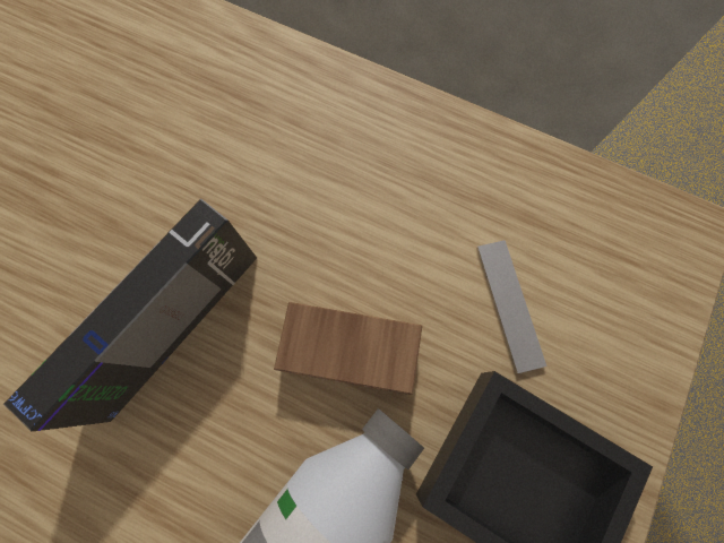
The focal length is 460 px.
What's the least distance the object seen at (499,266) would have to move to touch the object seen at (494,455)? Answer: roughly 0.010 m
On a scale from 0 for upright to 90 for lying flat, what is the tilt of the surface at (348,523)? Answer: roughly 83°
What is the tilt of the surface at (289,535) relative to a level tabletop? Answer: roughly 28°
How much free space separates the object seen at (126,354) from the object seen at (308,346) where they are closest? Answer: roughly 0.039 m
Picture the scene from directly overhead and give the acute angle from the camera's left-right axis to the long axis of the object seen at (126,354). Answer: roughly 51°
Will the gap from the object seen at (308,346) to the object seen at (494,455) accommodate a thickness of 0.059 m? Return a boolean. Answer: false
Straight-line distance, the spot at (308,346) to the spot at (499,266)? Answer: roughly 0.125 m
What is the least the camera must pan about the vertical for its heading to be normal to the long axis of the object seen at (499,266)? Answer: roughly 77°
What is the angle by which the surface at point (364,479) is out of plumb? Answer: roughly 61°
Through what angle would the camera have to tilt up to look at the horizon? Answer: roughly 75°
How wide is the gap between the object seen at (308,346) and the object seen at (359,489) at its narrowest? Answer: roughly 0.010 m
